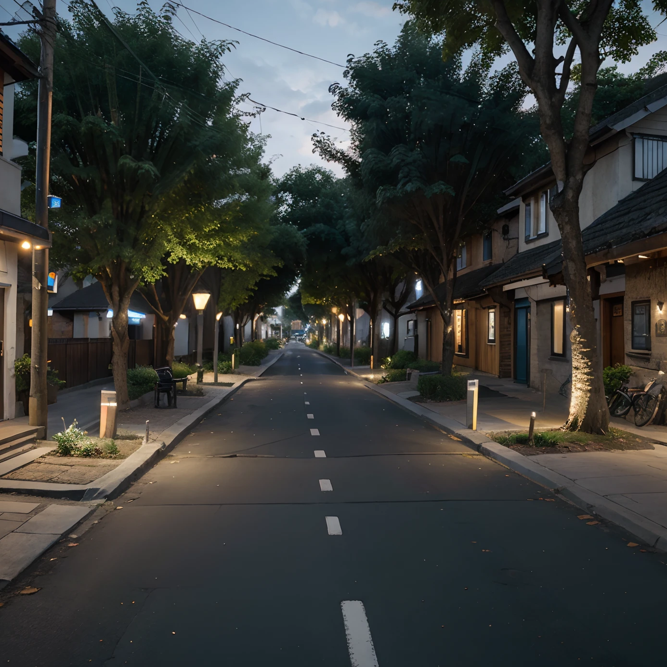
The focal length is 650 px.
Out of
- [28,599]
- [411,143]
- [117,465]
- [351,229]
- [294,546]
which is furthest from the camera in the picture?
[351,229]

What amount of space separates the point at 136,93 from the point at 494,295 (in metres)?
13.9

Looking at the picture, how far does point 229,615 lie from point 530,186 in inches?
749

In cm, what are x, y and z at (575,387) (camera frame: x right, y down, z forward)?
(436, 98, 1164)

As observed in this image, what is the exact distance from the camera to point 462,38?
13601mm

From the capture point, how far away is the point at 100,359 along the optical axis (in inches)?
941

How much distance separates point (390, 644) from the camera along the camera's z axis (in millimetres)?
4061

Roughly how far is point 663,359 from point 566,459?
13.5ft

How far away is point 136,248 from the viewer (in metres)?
14.4

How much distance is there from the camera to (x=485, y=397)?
62.9 ft

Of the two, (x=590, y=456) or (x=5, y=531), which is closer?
(x=5, y=531)

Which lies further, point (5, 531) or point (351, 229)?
point (351, 229)

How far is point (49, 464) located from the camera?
30.6 ft

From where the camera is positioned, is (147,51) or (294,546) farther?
(147,51)

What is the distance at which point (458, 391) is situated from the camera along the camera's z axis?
18774mm

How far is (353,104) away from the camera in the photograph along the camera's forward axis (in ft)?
61.6

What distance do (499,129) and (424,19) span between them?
5400 millimetres

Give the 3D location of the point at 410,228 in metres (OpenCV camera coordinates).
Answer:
(2.47, -3.36, 20.86)

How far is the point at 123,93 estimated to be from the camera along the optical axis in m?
14.4

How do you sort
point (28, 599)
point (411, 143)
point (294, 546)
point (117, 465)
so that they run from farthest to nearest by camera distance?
point (411, 143)
point (117, 465)
point (294, 546)
point (28, 599)

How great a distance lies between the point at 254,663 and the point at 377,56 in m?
18.2

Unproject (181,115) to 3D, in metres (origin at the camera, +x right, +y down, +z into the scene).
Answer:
(-3.29, -4.73, 14.11)

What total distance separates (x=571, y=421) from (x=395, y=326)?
29.3 m
